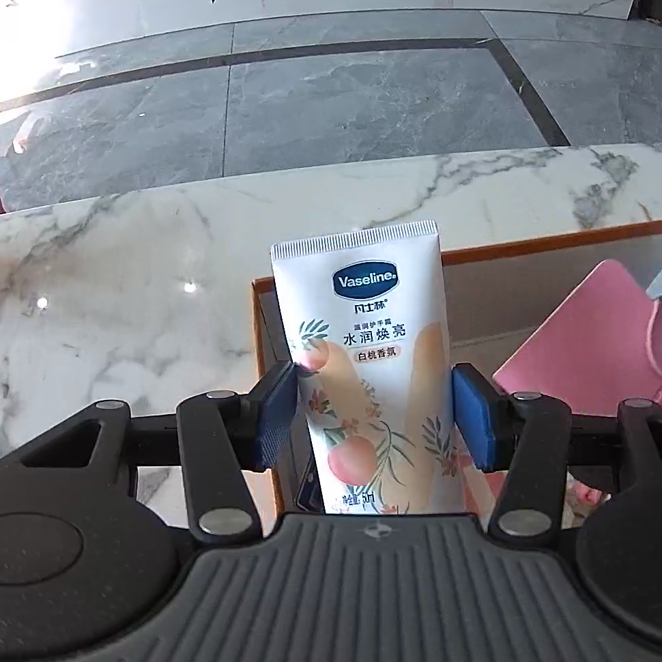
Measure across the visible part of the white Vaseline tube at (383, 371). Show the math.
Actual size ≈ 3.7 cm
Endpoints: (305, 379), (450, 365)
Apparent size = sqrt((450 - 305)^2 + (379 - 365)^2) = 146 px
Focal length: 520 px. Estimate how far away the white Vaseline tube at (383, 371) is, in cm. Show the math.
Depth = focal length * actual size / apparent size = 520 * 3.7 / 146 = 13.2 cm
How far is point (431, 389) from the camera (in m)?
0.129
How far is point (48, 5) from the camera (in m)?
1.075
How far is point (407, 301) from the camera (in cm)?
12.8
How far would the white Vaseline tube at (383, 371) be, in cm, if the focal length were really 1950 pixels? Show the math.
Depth = focal length * actual size / apparent size = 1950 * 3.7 / 146 = 49.4 cm
